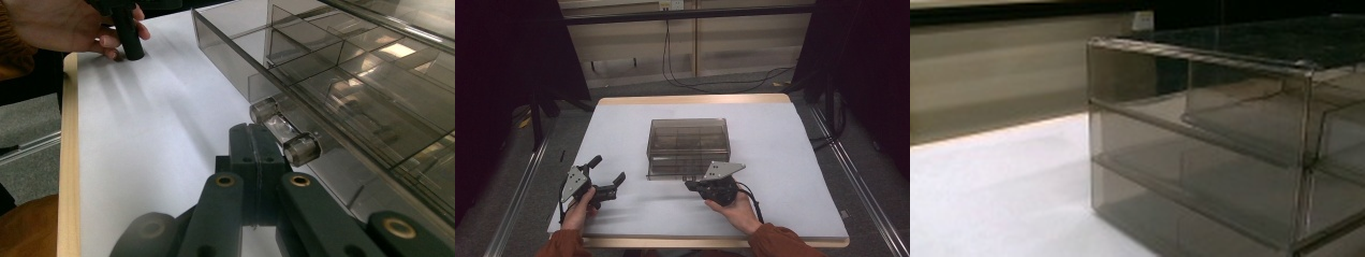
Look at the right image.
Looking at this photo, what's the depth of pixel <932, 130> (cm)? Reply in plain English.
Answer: The distance from the camera to pixel <932, 130> is 115.1 cm.
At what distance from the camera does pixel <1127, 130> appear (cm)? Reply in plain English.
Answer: The distance from the camera to pixel <1127, 130> is 27.3 cm.
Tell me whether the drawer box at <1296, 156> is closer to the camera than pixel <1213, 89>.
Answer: yes
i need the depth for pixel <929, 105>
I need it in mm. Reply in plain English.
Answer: Pixel <929, 105> has a depth from the camera of 1132 mm.
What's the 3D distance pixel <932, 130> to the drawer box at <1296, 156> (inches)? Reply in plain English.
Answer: The segment joining pixel <932, 130> and the drawer box at <1296, 156> has a length of 43.3 in.
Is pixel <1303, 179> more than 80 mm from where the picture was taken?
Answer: yes
